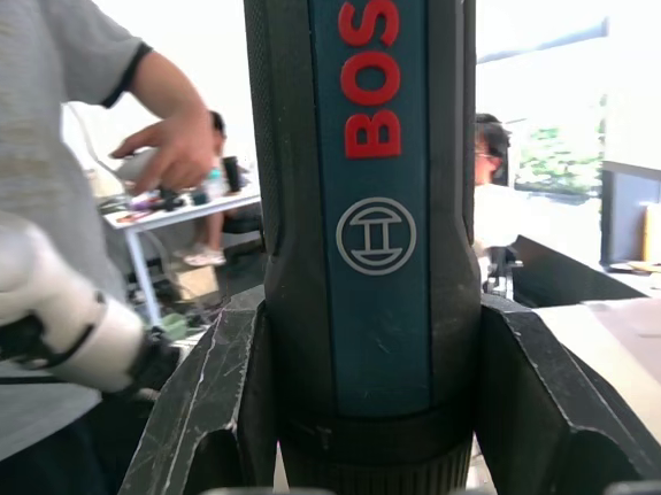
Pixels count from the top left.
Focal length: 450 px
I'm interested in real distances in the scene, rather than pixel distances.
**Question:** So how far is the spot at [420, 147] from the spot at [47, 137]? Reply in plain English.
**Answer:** They're about 0.598 meters apart.

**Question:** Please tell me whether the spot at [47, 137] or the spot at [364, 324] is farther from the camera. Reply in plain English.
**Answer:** The spot at [47, 137] is the farther one.

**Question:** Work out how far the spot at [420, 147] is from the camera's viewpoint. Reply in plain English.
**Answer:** Close to 0.064 meters.

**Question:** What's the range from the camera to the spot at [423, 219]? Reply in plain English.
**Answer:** It's about 0.067 meters away.

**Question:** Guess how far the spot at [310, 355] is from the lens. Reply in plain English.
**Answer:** Maybe 0.073 meters.

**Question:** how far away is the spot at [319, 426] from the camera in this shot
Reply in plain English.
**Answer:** The depth is 0.076 meters.

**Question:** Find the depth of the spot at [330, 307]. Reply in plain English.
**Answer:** Estimated at 0.070 meters.

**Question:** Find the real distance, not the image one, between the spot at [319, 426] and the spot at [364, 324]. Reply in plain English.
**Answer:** Estimated: 0.020 meters.

